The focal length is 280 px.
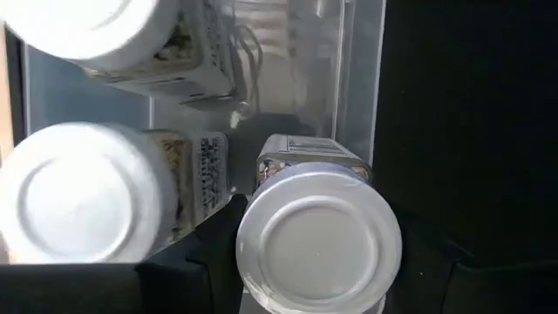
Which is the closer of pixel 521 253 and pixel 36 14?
pixel 36 14

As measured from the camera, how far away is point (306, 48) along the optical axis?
17.2cm

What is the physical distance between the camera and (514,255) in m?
0.188

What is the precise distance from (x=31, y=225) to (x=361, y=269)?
0.253 ft

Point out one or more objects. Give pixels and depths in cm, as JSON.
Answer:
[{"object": "white-lidded jar", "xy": [318, 240], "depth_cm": 6.9}]

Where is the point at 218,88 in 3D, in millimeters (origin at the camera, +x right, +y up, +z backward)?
(-32, 36, -143)

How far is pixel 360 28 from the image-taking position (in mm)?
174

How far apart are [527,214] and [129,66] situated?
24.1 cm

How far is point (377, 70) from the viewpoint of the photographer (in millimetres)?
177

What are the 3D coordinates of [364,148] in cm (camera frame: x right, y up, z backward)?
(5.3, 0.7, -18.1)

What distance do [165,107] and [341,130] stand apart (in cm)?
11.0

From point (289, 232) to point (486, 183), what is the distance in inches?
6.97

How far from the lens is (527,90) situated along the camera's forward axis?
0.594ft

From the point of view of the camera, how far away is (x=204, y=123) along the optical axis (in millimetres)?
171

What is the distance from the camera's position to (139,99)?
17.3 cm

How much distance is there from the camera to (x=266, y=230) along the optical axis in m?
0.068

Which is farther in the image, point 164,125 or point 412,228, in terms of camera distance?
point 164,125

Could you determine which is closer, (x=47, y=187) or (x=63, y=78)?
(x=47, y=187)
